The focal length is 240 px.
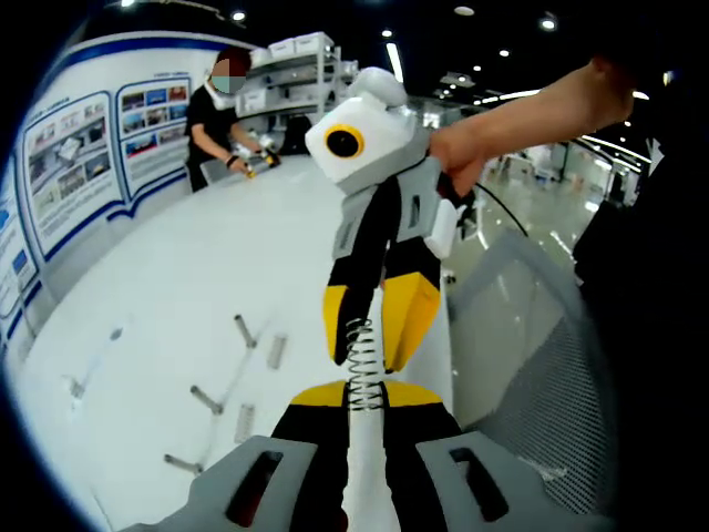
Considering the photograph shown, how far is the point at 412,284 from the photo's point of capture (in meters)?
0.113

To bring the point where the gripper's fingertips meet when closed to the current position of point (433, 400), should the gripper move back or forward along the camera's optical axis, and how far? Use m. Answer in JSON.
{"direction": "back", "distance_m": 0.036}

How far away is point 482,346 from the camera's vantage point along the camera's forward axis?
287 mm

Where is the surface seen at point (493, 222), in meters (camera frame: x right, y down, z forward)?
(1.823, -0.666, 2.771)

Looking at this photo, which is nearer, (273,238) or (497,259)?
(497,259)

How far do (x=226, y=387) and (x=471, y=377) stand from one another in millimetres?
322

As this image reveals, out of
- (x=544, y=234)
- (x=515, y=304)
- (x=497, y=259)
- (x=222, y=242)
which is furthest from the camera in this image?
(x=544, y=234)

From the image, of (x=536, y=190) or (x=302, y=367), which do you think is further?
(x=536, y=190)

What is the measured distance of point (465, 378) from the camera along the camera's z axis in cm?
27.2

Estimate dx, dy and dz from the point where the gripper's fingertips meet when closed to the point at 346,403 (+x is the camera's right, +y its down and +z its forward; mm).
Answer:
(-9, -5, -32)

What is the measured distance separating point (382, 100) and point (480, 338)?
31.3 centimetres

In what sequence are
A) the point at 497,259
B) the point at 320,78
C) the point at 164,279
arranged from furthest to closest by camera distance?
the point at 320,78 → the point at 164,279 → the point at 497,259

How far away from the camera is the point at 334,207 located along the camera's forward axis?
0.701m

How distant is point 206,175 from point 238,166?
1.024ft

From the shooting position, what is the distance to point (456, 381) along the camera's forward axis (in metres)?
0.273

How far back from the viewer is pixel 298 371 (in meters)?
0.269

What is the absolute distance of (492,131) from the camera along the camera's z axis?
165 millimetres

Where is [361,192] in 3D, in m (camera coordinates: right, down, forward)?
(0.002, -0.062, 0.179)

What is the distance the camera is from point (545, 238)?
2.623 m

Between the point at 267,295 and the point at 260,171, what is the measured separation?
1183 mm

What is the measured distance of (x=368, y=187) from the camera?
0.173 m

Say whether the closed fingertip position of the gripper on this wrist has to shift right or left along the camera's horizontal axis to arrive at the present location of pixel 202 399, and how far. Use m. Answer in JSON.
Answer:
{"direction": "left", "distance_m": 0.170}

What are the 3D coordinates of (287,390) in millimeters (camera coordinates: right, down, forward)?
(-85, 142, 246)

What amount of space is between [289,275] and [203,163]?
3.992 feet

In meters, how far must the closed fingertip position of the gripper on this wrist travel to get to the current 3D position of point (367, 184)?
0.134

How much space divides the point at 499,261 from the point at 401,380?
0.709ft

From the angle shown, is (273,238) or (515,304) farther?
(273,238)
